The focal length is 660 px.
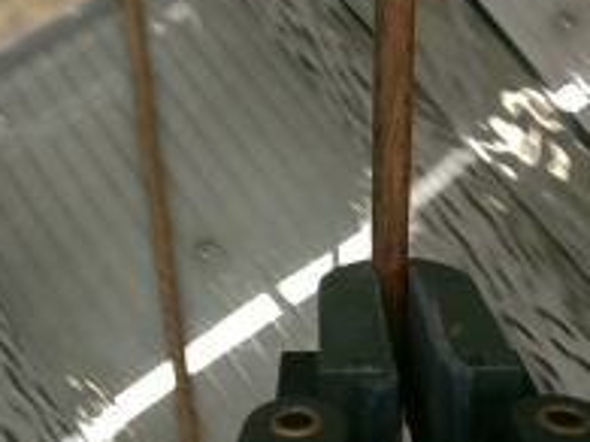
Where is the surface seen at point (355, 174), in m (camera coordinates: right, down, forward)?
(0.025, -0.018, 0.266)

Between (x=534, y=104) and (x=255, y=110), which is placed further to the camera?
(x=255, y=110)

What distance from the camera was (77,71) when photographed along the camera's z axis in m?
0.287

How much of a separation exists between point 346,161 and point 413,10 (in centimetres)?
18.1

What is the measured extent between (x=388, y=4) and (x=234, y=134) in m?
0.191

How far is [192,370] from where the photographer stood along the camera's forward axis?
24.2 centimetres

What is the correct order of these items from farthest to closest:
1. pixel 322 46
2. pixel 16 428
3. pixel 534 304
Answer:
pixel 322 46 → pixel 534 304 → pixel 16 428

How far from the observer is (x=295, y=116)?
27.5 cm

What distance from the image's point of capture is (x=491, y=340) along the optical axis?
0.077 metres

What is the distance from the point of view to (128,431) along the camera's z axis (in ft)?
0.772

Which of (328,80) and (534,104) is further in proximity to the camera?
(328,80)

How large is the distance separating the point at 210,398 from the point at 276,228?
6.9 centimetres

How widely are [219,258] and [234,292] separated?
0.048 feet

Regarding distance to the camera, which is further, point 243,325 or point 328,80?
point 328,80

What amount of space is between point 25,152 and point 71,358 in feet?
0.289

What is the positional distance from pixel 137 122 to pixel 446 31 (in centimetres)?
12.9

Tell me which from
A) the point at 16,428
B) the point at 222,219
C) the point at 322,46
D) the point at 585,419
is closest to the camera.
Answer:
the point at 585,419

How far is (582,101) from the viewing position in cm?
27.3

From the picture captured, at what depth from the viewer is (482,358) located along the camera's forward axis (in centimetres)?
7.3

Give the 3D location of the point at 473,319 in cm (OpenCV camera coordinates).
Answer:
(2.3, 1.3, 8.2)

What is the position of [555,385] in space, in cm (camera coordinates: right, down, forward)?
(9.6, 6.1, 23.1)

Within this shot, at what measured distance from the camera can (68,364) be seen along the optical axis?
0.803 feet

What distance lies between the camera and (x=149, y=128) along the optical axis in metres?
0.272
